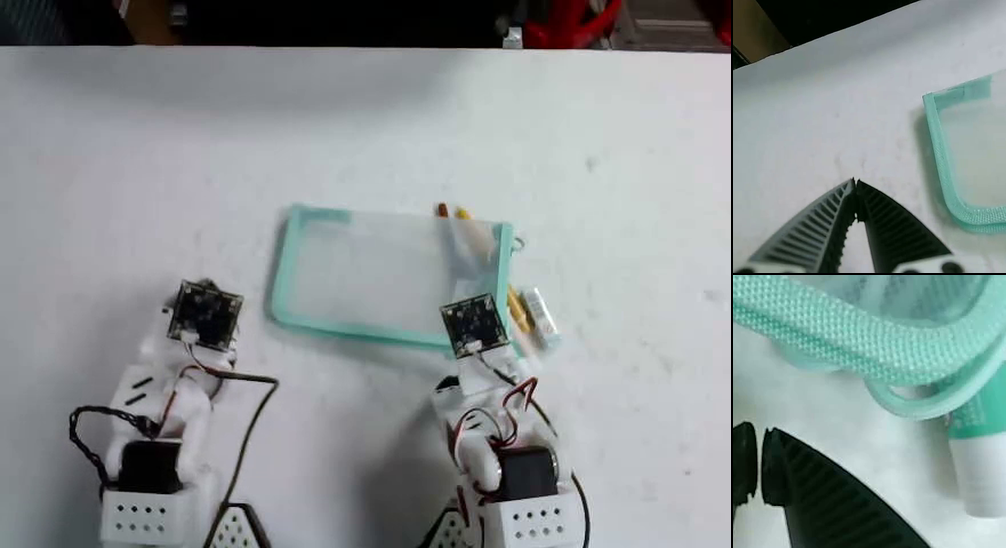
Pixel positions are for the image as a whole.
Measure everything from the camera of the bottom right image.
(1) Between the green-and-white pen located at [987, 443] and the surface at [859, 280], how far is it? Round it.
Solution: About 6 centimeters apart.
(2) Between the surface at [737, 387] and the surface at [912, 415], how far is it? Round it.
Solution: About 5 centimeters apart.
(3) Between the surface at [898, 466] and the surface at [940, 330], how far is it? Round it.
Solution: About 5 centimeters apart.
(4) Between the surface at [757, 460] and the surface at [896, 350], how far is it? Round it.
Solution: About 6 centimeters apart.
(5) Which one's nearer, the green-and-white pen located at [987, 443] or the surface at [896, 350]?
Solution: The surface at [896, 350] is closest.
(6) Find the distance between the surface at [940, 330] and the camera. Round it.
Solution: It's about 10 centimeters away.
